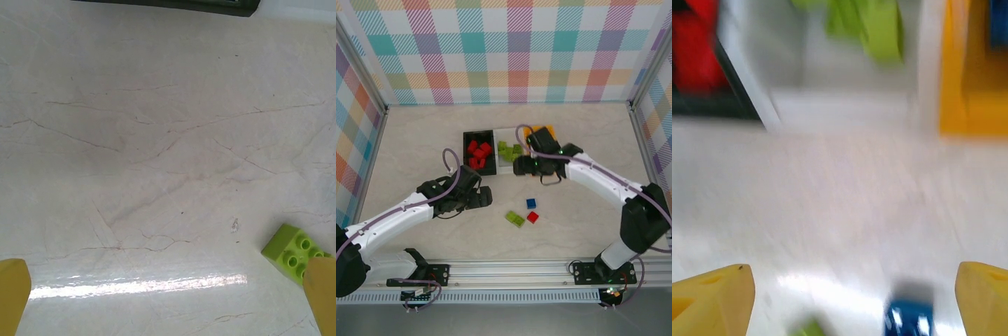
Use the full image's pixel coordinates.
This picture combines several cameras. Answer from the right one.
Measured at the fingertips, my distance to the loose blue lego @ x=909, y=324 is 129 mm.
